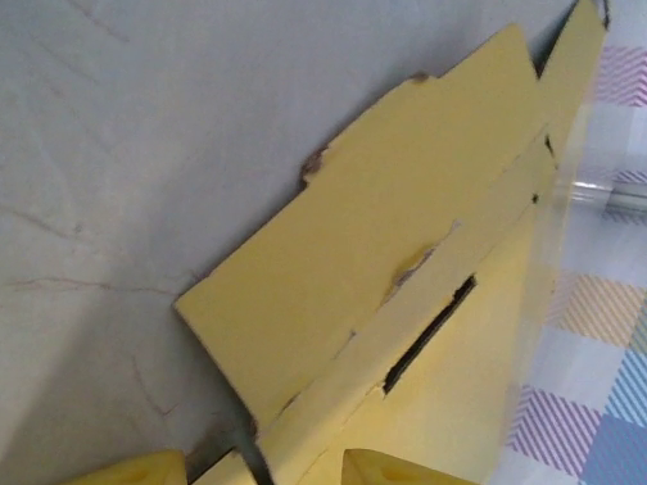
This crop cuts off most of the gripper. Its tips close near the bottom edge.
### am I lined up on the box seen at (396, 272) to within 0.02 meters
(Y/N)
N

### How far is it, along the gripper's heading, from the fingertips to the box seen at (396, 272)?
0.049 meters

